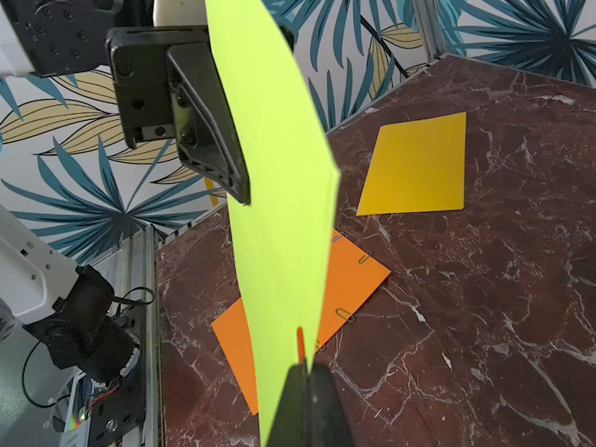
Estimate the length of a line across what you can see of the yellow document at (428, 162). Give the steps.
Actual span: about 14.7 cm
Edge pixels: (369, 166), (464, 160)
Span in pixels = sqrt((464 - 369)^2 + (166 - 160)^2) = 95 px
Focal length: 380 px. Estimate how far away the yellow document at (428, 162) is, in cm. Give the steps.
Depth = focal length * actual span / span in pixels = 380 * 14.7 / 95 = 58.8 cm
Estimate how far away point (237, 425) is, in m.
0.402
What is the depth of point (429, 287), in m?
0.426
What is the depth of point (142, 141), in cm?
22.5
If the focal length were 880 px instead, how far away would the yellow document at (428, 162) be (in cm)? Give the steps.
Depth = focal length * actual span / span in pixels = 880 * 14.7 / 95 = 136.2 cm
